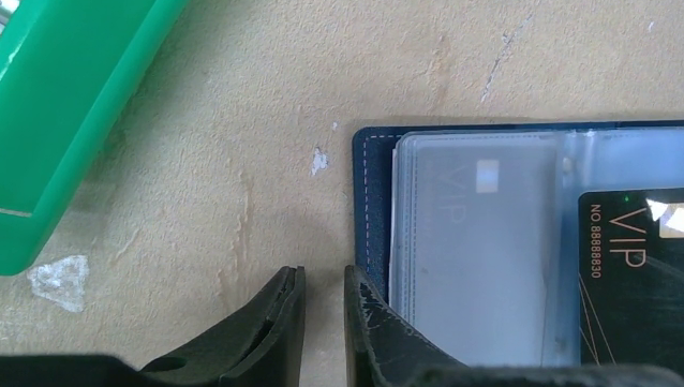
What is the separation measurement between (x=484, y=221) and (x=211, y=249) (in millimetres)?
91

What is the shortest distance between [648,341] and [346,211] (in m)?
0.106

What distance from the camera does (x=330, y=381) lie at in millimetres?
160

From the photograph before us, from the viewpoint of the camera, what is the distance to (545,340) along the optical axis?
6.60 inches

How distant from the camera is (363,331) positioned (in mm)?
89

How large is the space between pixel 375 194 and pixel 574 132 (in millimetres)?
75

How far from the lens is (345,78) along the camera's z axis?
149 millimetres

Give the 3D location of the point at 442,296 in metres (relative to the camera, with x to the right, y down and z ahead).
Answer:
(0.035, 0.035, 0.158)

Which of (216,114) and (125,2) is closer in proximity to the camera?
(125,2)

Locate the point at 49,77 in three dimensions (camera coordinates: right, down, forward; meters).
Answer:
(-0.060, -0.024, 0.094)

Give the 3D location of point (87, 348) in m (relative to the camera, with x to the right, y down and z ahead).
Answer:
(-0.078, 0.047, 0.140)

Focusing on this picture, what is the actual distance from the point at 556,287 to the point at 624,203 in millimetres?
40

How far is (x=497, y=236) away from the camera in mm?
159

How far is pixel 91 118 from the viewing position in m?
0.103

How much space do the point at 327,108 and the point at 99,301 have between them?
0.302 ft

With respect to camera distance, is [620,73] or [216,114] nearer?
[216,114]

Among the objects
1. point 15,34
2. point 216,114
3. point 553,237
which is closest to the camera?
point 15,34

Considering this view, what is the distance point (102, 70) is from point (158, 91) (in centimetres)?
3.6

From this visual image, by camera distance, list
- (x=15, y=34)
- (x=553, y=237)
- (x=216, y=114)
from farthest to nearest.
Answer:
(x=553, y=237)
(x=216, y=114)
(x=15, y=34)

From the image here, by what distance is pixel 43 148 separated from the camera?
98mm

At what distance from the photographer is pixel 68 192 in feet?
0.349

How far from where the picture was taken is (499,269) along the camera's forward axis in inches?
6.33

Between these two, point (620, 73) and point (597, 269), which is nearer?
point (597, 269)
